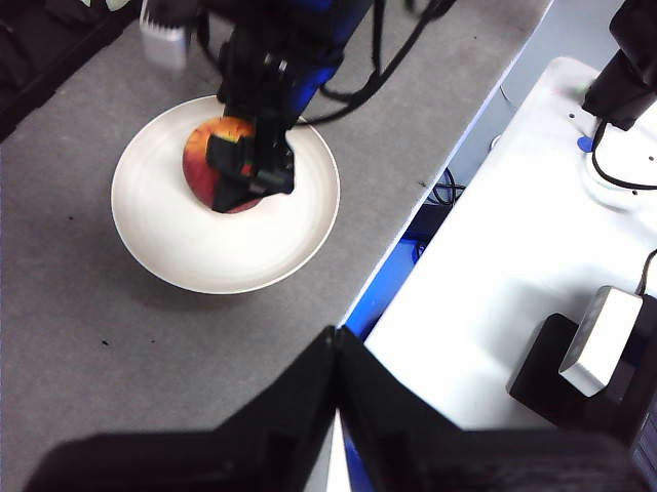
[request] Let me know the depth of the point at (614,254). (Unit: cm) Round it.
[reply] Roughly 46 centimeters
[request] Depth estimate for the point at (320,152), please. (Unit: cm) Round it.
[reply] Roughly 45 centimeters
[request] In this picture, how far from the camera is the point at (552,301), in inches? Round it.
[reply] Roughly 17 inches
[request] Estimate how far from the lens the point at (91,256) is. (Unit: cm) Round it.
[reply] Roughly 41 centimeters
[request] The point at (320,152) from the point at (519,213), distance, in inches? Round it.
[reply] Roughly 8 inches
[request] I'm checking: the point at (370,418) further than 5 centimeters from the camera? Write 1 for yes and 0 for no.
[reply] 1
